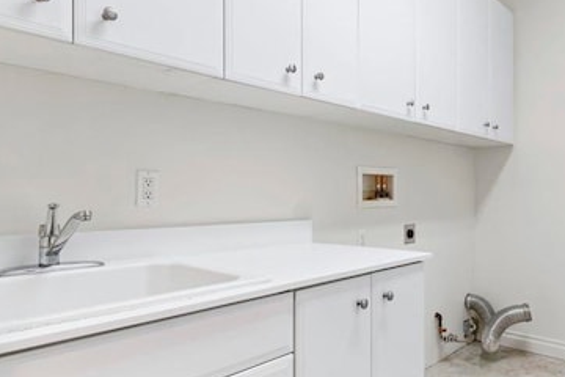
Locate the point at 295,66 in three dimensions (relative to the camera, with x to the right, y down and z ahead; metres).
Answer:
(0.05, -0.38, 1.43)

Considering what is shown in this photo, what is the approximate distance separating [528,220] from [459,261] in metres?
0.53

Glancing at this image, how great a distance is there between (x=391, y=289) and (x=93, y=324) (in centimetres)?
87

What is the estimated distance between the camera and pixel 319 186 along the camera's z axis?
2020 mm

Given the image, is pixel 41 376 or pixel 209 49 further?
pixel 209 49

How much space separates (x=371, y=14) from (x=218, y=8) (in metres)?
0.69

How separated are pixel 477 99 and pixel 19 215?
2153mm

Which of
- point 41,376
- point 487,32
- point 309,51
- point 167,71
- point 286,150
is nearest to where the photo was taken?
point 41,376

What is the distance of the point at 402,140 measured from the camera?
2456 millimetres

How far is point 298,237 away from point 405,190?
0.87 m

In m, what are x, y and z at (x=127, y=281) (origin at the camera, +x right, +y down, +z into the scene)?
(-0.42, 0.27, 1.37)

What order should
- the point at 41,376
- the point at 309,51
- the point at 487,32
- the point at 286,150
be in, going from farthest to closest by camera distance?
the point at 487,32 > the point at 286,150 > the point at 309,51 > the point at 41,376

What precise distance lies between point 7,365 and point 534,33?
10.3 feet

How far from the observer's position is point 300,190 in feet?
6.39

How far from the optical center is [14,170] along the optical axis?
129 centimetres

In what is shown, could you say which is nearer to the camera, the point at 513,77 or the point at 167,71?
the point at 167,71

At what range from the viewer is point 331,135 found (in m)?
2.07

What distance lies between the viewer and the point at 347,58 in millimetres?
1595

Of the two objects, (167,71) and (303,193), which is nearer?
(167,71)

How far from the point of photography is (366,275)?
4.26ft

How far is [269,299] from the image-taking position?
107 cm

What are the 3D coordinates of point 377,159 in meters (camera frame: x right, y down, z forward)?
(0.50, -0.15, 2.30)

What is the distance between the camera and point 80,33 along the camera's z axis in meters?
1.05
